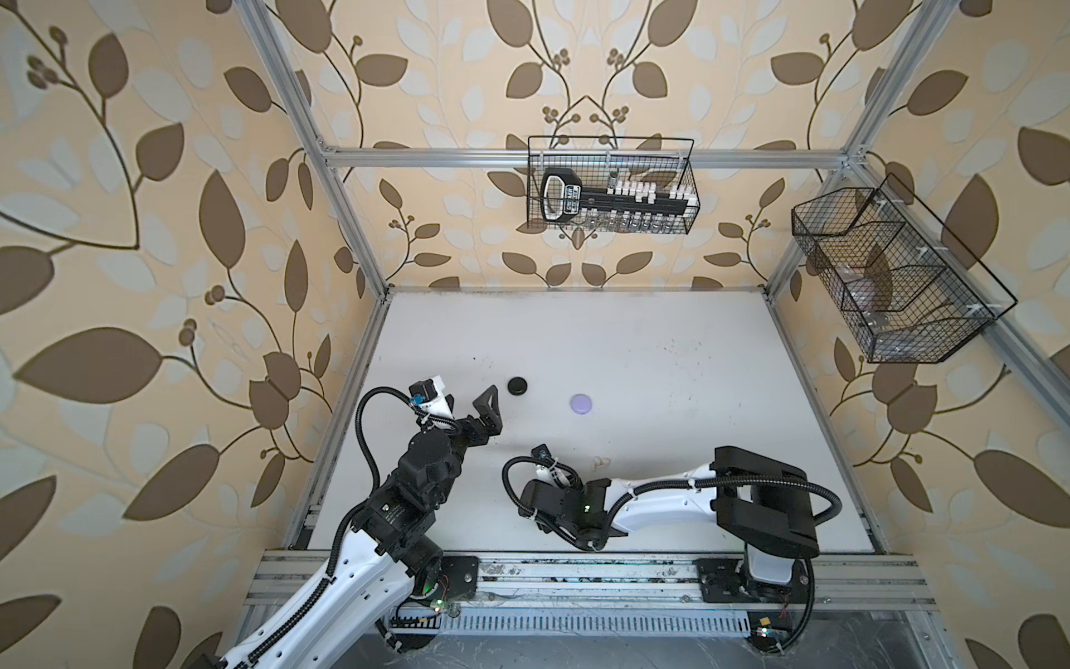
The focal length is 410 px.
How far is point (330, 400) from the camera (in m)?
1.00
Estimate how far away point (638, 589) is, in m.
0.74
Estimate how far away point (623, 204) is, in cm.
84.6
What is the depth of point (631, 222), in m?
0.90
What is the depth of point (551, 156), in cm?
91.7
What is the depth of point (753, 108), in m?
0.86
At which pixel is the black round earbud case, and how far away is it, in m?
(517, 386), 1.010 m
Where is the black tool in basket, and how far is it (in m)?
(563, 198), 0.852 m
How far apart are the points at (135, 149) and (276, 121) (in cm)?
35.9
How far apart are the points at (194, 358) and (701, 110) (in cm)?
103.4
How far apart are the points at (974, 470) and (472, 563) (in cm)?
86.7
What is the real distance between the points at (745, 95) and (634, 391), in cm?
68.6
